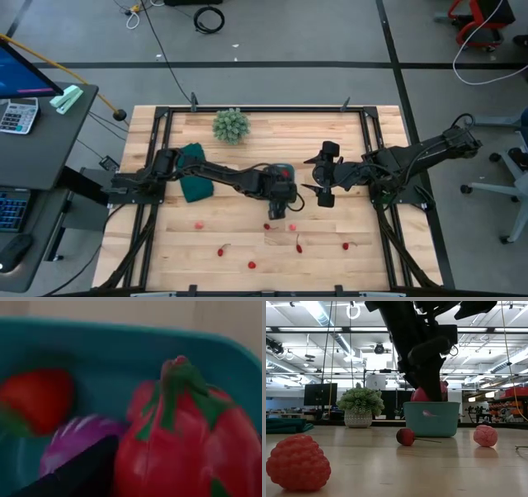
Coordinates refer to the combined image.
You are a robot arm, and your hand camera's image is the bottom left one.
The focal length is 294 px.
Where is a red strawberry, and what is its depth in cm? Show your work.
Location: (33, 401)
Edges: (35, 368), (35, 435)
Size in the image = 435 - 368 = 67 px
True size ≈ 3.5 cm
Distance = focal length · true size / size in the image = 294 · 3.5 / 67 = 15.4 cm
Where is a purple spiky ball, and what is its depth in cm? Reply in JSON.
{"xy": [79, 438], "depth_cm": 13.6}
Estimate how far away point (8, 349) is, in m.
0.150
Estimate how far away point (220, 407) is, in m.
0.082
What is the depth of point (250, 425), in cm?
8.6
